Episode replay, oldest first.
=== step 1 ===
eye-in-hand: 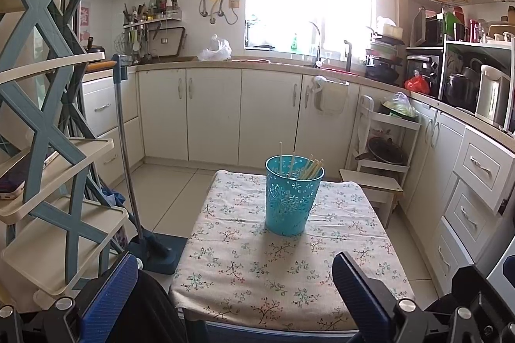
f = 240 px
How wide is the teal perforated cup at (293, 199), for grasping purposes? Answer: 113 millimeters wide.
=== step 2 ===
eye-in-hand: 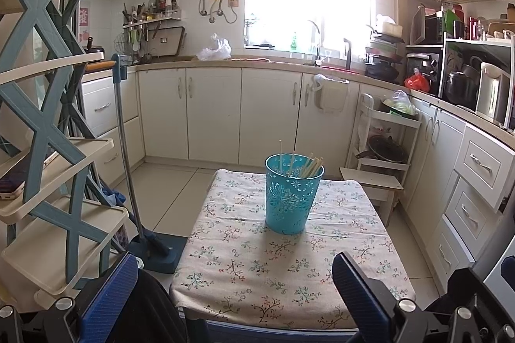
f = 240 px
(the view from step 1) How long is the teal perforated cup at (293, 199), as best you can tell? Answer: Somewhere around 195 millimeters.
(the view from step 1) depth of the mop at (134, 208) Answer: 780 millimeters from the camera.
